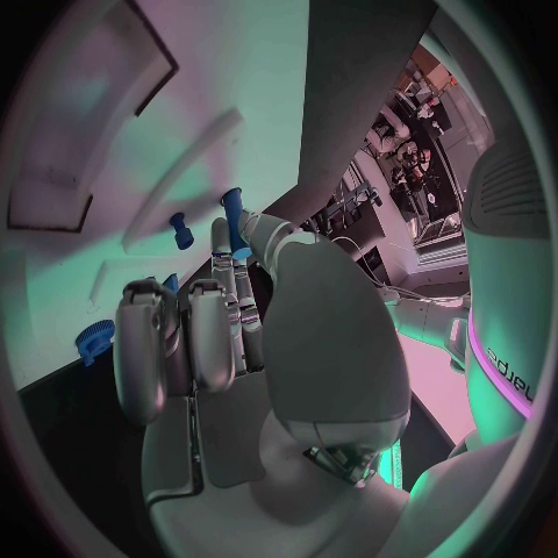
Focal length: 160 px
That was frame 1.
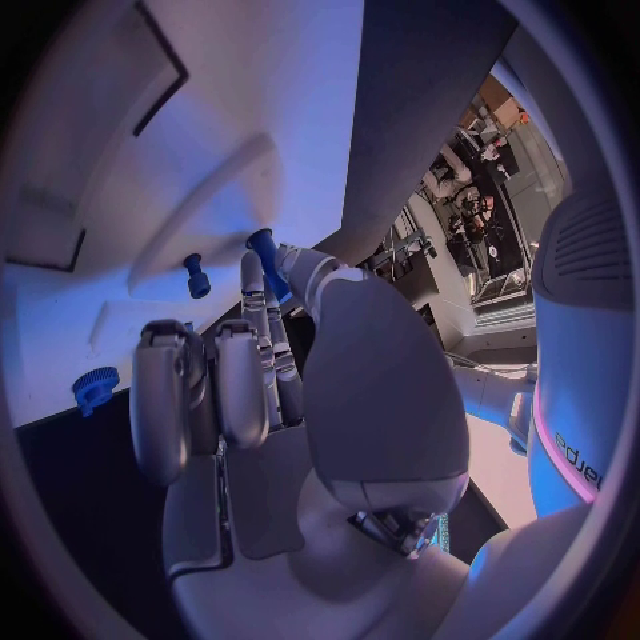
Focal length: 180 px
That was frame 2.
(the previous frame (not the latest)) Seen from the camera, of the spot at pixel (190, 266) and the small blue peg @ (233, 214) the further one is the spot at pixel (190, 266).
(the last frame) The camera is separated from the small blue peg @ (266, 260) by 12.3 centimetres.
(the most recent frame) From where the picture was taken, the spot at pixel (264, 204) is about 10.3 centimetres away.
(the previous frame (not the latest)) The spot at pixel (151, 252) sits 11.2 centimetres from the camera.
